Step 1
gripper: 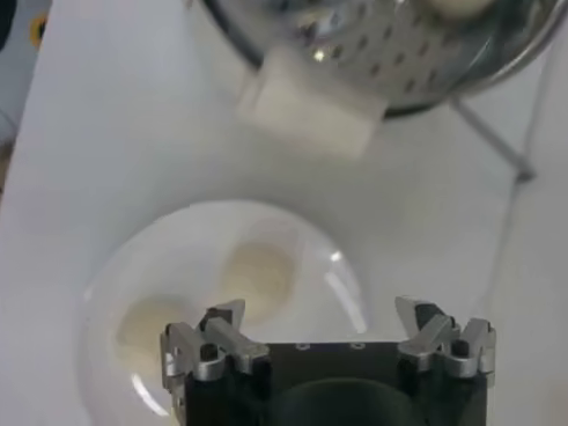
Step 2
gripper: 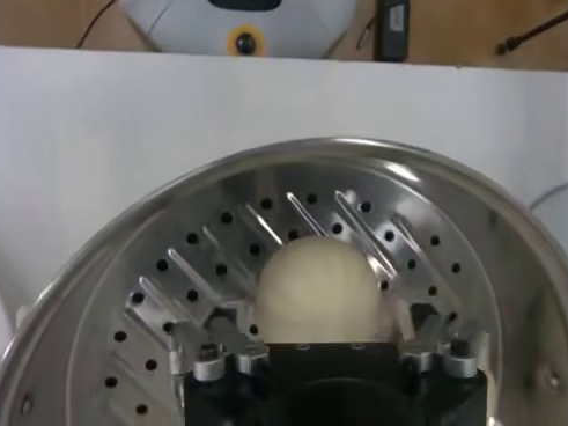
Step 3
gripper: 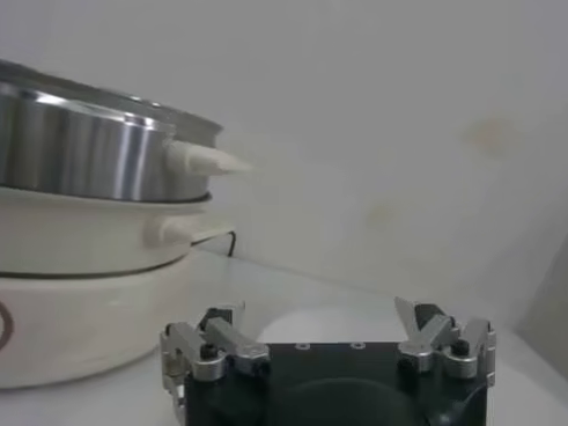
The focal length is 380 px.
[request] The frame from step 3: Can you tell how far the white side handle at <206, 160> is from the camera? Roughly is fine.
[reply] Approximately 30 cm
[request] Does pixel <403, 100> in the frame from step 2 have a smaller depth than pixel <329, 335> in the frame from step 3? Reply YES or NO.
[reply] YES
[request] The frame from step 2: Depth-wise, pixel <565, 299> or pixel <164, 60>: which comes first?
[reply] Pixel <565, 299>
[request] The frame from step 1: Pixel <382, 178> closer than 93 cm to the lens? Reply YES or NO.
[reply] YES
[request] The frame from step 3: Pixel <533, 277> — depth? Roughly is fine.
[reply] Approximately 64 cm
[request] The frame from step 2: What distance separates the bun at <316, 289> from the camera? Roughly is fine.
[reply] Approximately 23 cm
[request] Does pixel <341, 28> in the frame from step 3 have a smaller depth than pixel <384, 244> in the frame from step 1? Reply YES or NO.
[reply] NO
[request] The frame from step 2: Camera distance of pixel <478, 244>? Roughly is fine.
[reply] Approximately 24 cm
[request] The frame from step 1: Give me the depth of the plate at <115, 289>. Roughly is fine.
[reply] Approximately 40 cm
